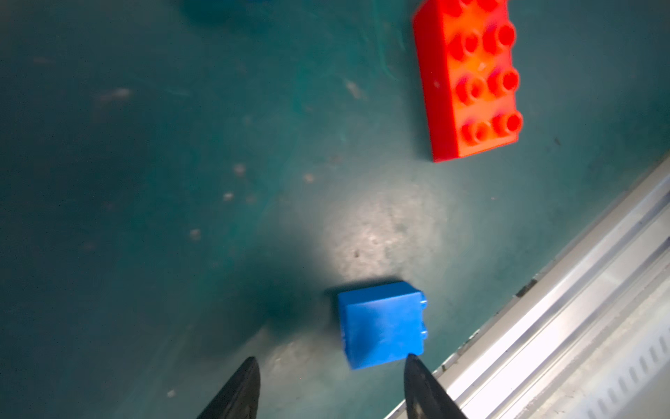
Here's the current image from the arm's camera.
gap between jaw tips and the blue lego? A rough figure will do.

3cm

